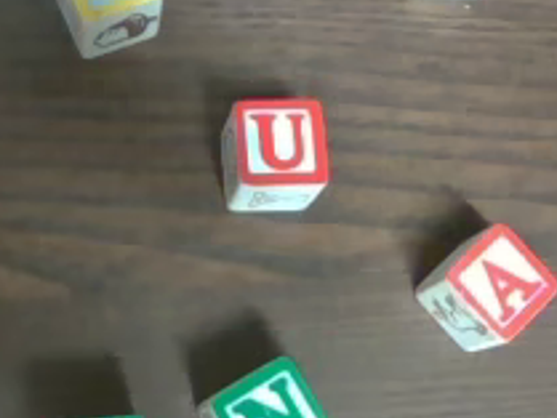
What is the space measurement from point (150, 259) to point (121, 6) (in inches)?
3.44

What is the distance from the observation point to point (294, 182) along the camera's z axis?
286mm

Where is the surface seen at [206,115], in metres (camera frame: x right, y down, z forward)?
(-0.027, -0.034, 0.319)

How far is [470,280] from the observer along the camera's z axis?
0.289 meters

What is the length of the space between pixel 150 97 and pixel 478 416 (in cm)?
16.3

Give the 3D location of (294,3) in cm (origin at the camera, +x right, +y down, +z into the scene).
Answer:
(0.6, -8.0, 34.0)

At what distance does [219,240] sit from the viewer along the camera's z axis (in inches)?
12.07

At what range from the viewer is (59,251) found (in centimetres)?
29.4

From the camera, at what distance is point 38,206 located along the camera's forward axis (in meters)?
0.296

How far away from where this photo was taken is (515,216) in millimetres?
333

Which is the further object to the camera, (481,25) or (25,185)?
(481,25)

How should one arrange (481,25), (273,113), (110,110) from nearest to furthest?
(273,113)
(110,110)
(481,25)

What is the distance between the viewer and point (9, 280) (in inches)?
11.31

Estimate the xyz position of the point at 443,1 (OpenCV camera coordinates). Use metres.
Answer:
(0.066, -0.084, 0.354)

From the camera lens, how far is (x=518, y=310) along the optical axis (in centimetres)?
28.9

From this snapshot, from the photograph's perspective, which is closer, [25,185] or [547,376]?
[25,185]

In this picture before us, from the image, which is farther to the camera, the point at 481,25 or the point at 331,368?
the point at 481,25

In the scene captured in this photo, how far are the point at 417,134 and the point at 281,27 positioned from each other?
6.6 centimetres

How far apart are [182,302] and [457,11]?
0.163 m

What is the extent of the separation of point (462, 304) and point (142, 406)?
11.1 cm

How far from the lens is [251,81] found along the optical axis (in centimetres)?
32.7

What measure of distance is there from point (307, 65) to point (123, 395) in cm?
14.1

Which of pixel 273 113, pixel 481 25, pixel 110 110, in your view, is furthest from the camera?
pixel 481 25
